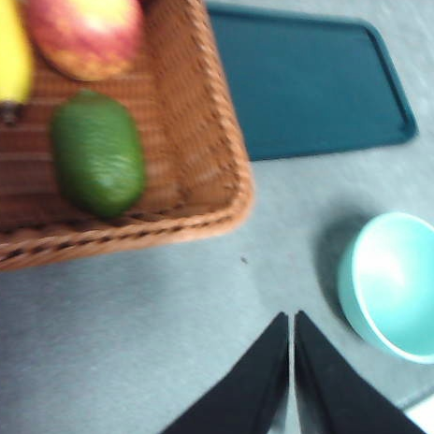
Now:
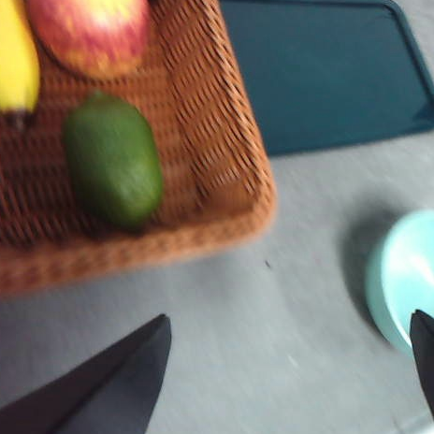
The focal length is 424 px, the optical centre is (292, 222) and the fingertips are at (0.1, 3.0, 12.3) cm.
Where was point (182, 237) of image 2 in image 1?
[161, 228]
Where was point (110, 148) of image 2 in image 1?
[94, 141]
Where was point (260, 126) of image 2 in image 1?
[243, 129]
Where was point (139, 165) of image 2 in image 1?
[123, 158]
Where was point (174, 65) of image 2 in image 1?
[163, 72]
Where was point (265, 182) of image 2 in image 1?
[244, 180]
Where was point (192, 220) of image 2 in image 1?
[171, 214]
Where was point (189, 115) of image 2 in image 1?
[175, 118]
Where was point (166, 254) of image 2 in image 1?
[144, 244]
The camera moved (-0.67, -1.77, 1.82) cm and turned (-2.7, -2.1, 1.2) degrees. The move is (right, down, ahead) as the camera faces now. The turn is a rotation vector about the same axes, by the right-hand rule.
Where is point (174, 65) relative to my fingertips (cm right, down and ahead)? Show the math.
Same point in image 1: (163, 72)
Lens distortion: small, but the parallax is too slight for a reliable depth
Depth ≈ 32.7 cm
Right of the camera = (x − centre x) × depth ÷ focal length = (174 − 292) × 32.7 ÷ 424 = -9.1 cm
Down from the camera = (y − centre y) × depth ÷ focal length = (65 − 222) × 32.7 ÷ 424 = -12.1 cm
Offset = (right, down, depth) − fingertips = (-9.1, -12.1, 32.7) − (0.1, 3.0, 12.3) = (-9.2, -15.1, 20.4) cm
Between the fingers? no
